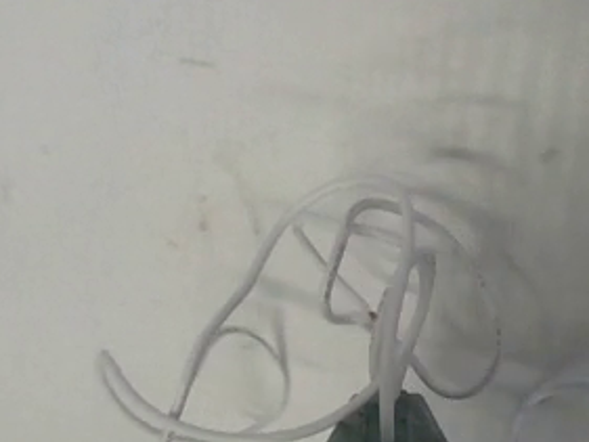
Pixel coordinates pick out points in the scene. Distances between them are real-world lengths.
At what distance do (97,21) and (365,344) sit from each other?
0.103 m

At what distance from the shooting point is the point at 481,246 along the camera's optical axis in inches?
5.95

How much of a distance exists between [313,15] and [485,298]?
66mm

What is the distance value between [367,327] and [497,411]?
32mm

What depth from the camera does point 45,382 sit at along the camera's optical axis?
0.814 ft

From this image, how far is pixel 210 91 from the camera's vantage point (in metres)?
0.189

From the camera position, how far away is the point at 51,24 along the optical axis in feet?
0.723

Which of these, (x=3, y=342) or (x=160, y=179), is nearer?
(x=160, y=179)

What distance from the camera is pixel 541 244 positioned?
14.3cm

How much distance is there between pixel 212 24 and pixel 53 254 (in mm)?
86

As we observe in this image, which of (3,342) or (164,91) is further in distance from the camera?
(3,342)

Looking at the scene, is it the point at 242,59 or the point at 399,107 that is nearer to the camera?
the point at 399,107

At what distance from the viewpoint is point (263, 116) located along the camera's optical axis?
0.180 meters

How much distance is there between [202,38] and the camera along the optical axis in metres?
0.188

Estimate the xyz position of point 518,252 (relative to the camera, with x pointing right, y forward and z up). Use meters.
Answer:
(0.041, 0.146, -0.006)

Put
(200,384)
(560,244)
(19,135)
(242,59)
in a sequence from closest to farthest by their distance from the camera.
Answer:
(560,244)
(242,59)
(200,384)
(19,135)

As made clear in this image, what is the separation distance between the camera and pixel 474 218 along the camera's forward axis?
0.151 meters

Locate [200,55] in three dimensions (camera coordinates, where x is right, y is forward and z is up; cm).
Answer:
(-2.0, 19.0, 3.6)

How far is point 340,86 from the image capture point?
16.7cm

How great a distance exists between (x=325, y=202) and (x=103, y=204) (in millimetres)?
71

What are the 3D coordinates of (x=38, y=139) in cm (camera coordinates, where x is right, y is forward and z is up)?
(-6.7, 23.1, 2.1)

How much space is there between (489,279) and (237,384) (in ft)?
0.243

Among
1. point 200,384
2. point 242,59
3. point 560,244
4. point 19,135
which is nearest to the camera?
point 560,244
